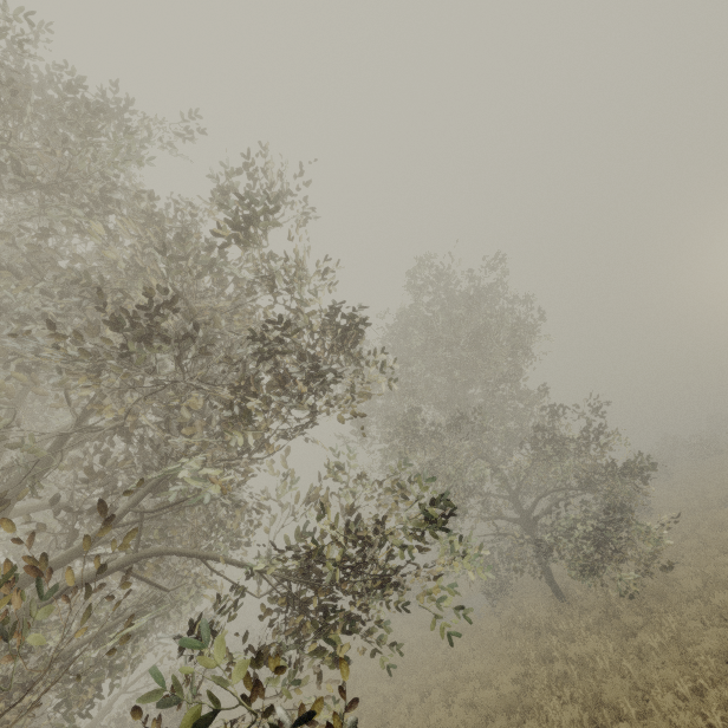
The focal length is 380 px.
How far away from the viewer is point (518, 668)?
1175cm

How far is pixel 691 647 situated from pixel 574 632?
3.14 m

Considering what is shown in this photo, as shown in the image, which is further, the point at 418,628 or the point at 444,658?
the point at 418,628

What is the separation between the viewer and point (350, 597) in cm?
3199

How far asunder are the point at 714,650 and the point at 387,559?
30.1ft

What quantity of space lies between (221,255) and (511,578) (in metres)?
19.9

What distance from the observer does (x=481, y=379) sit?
20.2 metres

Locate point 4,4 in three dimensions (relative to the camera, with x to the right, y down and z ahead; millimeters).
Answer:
(-4141, -4146, 4295)

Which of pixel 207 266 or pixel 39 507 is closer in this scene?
pixel 207 266

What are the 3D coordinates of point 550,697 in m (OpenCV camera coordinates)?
(4.80, 8.59, 9.85)

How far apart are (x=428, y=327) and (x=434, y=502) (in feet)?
38.4

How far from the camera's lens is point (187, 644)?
9.12 ft

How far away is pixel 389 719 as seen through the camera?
41.6 feet

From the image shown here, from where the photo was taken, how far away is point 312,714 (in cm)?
210

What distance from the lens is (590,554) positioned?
12.9 m

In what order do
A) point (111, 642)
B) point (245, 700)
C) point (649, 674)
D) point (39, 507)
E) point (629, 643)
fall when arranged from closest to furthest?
1. point (245, 700)
2. point (111, 642)
3. point (39, 507)
4. point (649, 674)
5. point (629, 643)

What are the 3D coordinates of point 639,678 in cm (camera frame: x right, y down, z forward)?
(674, 769, 935)

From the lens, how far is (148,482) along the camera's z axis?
6.37m

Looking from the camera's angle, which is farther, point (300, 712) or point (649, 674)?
point (649, 674)

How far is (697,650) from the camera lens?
30.0 feet

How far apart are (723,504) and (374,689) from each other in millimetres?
20303

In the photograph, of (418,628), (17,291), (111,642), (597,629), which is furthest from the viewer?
(418,628)

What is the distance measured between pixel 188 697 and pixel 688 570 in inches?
646
